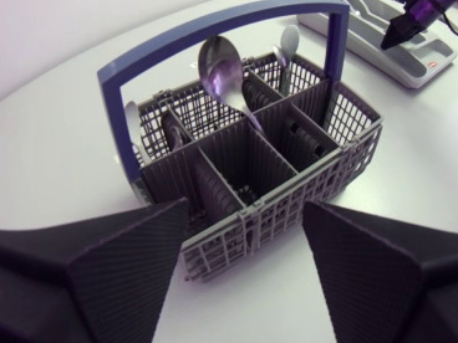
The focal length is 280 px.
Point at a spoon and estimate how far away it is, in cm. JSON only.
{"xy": [217, 65], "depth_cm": 21.0}
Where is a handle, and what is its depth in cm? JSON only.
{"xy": [189, 34], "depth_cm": 15.2}
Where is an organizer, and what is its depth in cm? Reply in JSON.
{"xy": [245, 173], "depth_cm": 28.8}
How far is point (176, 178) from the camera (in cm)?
23.5
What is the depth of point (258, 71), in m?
0.309
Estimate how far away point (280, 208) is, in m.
0.212
